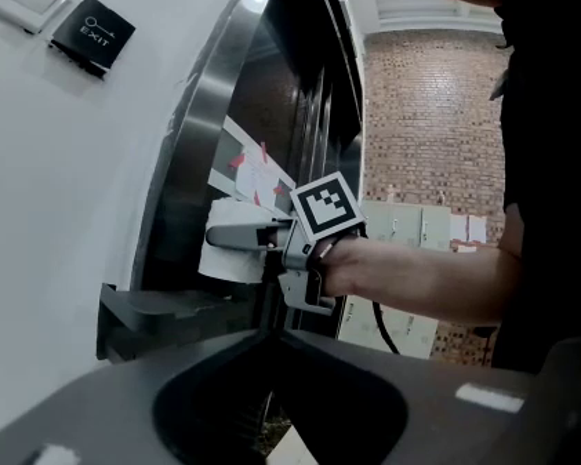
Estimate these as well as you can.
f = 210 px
point (98,175) vs point (189,111), which is further away
Point (189,111).
depth of point (315,282)
Measure in m.
0.253 m.
what depth is point (331,186) at
Measure in m.
0.230 m.
is point (240,39) closer than 0.7 m to the camera
Yes.
Less than 0.1 m from the camera: is that where point (102,174) is?
No.
How far is point (331,186) from point (102,174) in m?
0.274 m.
distance point (189,111) and point (240,39)
Measure in m.
0.220 m.
If I'm looking through this camera, how far away is point (305,238) in m?
0.228 m.
